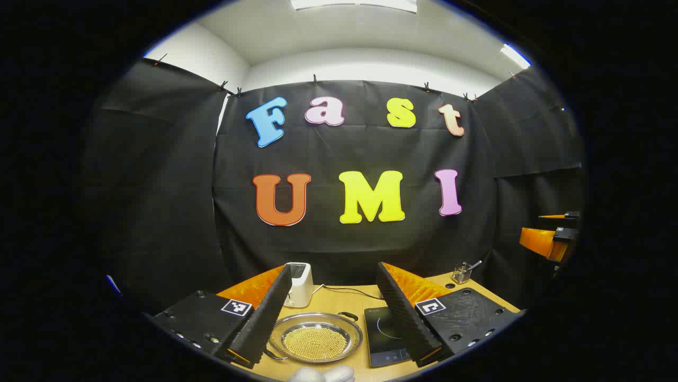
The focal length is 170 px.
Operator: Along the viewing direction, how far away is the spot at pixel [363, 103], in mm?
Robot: 815
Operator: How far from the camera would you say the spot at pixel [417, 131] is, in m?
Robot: 0.817
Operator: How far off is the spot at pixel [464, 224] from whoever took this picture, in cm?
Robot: 77.5
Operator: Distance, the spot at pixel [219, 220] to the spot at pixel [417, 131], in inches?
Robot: 48.8
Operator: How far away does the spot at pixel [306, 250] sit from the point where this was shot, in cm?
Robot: 77.8
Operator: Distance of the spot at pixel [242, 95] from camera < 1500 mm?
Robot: Yes.
